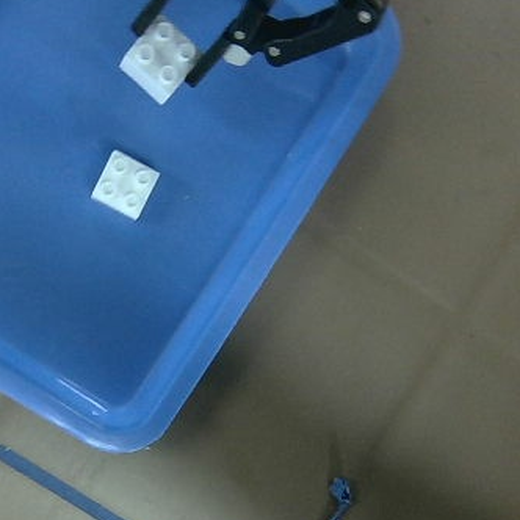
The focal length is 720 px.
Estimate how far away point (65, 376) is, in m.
0.489
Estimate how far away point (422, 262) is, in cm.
49.5
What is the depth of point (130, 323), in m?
0.488
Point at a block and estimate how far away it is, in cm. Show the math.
Pixel: (126, 184)
Opposite edges: (112, 209), (137, 160)
Apparent size = sqrt((137 - 112)^2 + (209 - 160)^2) = 55 px
Actual size ≈ 3.5 cm
Depth = focal length * actual size / apparent size = 720 * 3.5 / 55 = 45.8 cm
